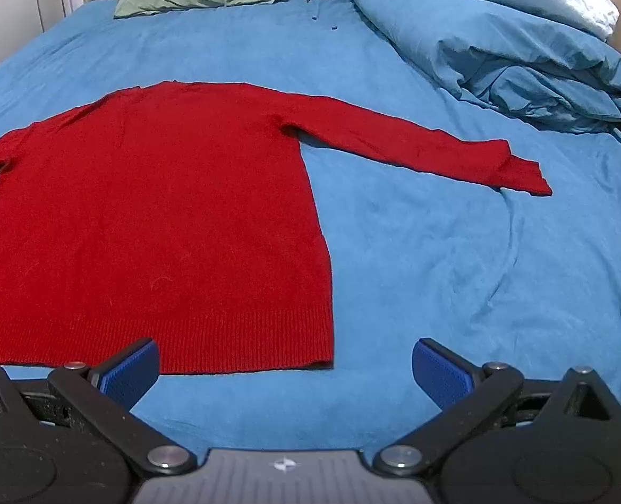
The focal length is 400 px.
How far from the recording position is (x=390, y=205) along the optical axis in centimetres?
42.7

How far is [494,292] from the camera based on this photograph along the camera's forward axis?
13.70 inches

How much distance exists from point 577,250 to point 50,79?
1058mm

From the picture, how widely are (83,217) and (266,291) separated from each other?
225 millimetres

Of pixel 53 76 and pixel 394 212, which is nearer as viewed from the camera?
pixel 394 212

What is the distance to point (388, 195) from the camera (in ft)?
1.443

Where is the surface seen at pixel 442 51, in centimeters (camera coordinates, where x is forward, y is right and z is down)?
(62.6, 24.6, -36.4)

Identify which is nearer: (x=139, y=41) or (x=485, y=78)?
(x=485, y=78)

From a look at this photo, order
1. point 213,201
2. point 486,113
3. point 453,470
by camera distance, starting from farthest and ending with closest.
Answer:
point 486,113 → point 213,201 → point 453,470

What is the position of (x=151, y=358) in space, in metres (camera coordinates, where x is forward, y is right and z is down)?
(0.113, -0.049, 0.033)

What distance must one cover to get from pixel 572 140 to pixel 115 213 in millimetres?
805

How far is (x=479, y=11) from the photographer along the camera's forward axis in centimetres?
61.1

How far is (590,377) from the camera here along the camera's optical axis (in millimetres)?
76

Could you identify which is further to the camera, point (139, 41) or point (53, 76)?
point (139, 41)

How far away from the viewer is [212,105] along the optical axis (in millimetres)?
580

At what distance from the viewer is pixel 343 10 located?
1.144 meters

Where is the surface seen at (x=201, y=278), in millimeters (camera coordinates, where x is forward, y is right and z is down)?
(326, -92, 22)

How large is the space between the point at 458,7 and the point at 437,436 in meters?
0.837

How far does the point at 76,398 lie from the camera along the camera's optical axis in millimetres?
70

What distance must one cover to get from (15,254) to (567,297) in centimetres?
57.7

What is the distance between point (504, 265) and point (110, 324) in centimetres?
37.3

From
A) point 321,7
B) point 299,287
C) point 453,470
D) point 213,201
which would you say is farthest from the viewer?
point 321,7

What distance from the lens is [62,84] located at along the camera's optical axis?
0.686m
